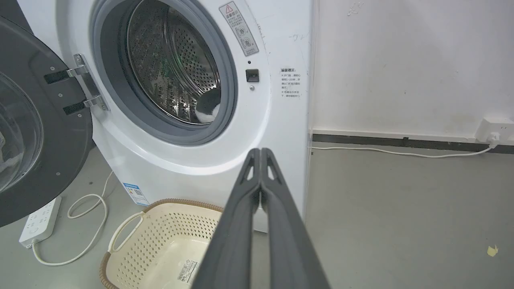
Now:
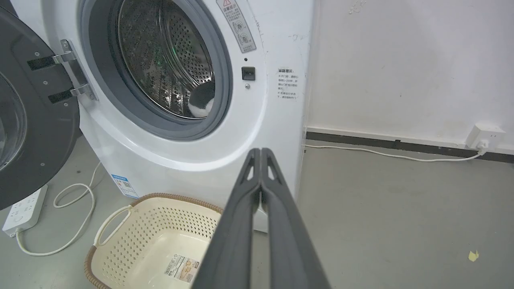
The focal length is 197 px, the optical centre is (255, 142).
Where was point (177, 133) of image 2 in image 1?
[186, 138]
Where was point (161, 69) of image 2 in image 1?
[168, 80]
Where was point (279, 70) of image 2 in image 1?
[282, 69]
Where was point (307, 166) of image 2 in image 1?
[315, 168]
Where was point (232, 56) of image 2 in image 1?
[236, 59]
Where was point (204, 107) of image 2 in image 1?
[210, 113]
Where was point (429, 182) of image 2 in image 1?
[440, 178]
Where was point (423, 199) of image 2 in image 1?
[435, 195]
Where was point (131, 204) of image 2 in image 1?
[144, 211]
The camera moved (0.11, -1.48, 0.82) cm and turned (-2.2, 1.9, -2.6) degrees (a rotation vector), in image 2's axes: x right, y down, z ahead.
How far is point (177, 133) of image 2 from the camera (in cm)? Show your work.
Same point in image 1: (186, 138)
Lens distortion: small
Corrected for the turn = (186, 138) rotated by (2.2, -1.9, 2.6) degrees = (179, 127)
Parallax in y = 127 - 133 = -6 px, too small to triangulate
Depth by eye ≈ 46.7 cm
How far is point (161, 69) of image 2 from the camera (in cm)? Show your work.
Same point in image 1: (168, 80)
Lens distortion: small
Corrected for the turn = (168, 80) rotated by (2.2, -1.9, 2.6) degrees = (162, 66)
Parallax in y = 66 - 69 = -3 px, too small to triangulate
Depth by eye ≈ 59.7 cm
